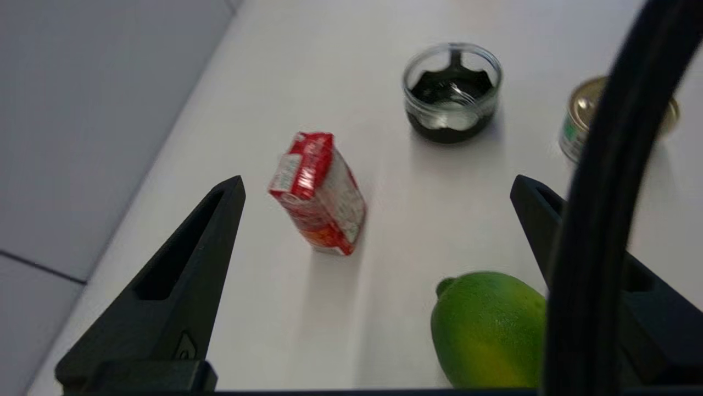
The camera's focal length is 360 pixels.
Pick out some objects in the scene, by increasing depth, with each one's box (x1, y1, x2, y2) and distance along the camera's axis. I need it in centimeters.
- green fruit: [431, 272, 545, 388], 17.1 cm
- red juice box: [269, 132, 366, 255], 21.3 cm
- small tin can: [559, 76, 679, 162], 25.5 cm
- clear glass bowl: [403, 43, 502, 143], 30.5 cm

